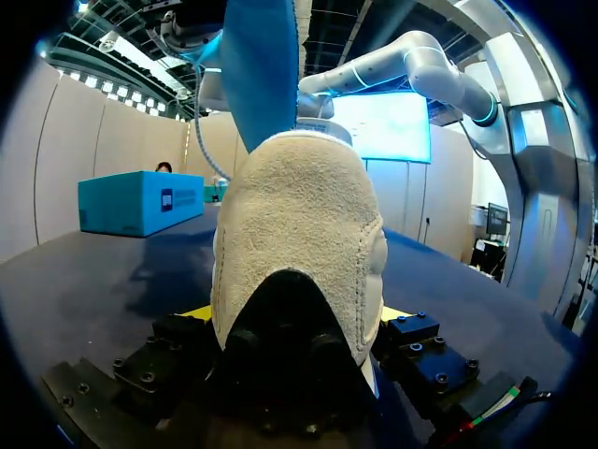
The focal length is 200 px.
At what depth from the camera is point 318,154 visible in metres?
0.080

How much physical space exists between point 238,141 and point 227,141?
0.167 metres

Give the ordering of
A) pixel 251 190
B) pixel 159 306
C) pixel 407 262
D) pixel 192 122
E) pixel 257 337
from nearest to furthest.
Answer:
pixel 257 337, pixel 251 190, pixel 159 306, pixel 407 262, pixel 192 122

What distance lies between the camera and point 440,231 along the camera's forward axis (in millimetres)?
2060

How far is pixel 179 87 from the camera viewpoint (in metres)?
3.803

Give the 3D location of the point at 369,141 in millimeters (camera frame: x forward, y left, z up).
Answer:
(1514, -626, 756)

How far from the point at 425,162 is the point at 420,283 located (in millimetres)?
1478

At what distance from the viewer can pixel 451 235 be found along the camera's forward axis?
2.039 meters

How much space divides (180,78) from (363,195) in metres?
6.088

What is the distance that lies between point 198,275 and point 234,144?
241.7 centimetres

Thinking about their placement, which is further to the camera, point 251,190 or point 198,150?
point 198,150

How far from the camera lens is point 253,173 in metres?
0.082

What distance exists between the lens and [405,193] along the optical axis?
1.970 metres

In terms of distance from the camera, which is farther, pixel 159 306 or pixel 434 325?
pixel 159 306

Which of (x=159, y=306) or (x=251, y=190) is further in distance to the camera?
(x=159, y=306)

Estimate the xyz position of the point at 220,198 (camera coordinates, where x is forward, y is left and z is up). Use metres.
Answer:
(1.752, 0.718, 0.286)

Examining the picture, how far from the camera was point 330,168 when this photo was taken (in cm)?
8.0

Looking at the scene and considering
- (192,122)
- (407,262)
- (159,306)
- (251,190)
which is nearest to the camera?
(251,190)

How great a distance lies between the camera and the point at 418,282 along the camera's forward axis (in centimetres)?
22.2

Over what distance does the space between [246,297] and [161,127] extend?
289.8 cm

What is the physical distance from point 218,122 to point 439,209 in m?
3.092

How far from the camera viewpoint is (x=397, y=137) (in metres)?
1.364

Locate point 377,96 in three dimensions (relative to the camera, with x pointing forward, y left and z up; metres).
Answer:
(1.390, -0.722, 1.196)
